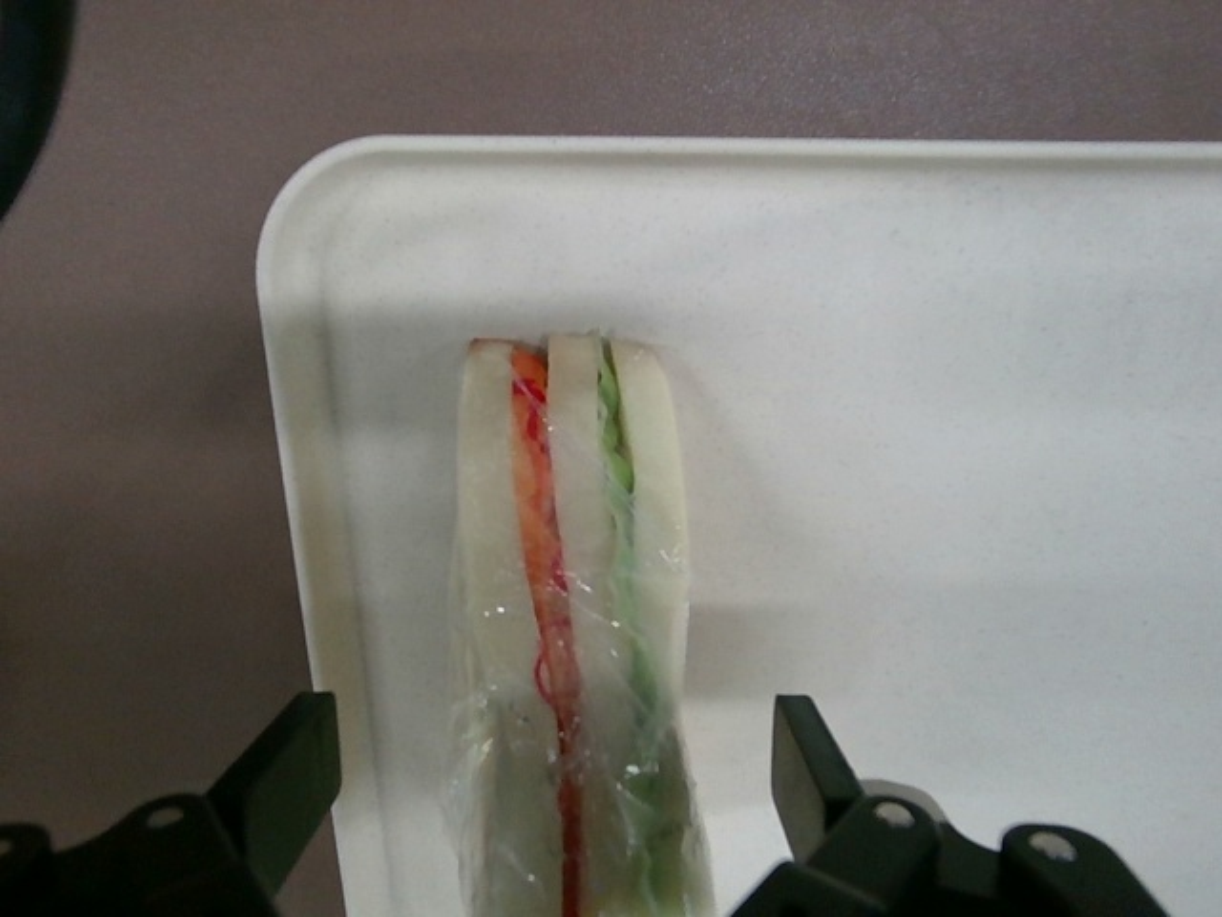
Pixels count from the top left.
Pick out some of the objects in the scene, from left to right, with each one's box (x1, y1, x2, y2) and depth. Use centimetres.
1. white tray: [258, 138, 1222, 917]; 18.7 cm
2. wrapped sandwich: [451, 336, 710, 917]; 13.9 cm

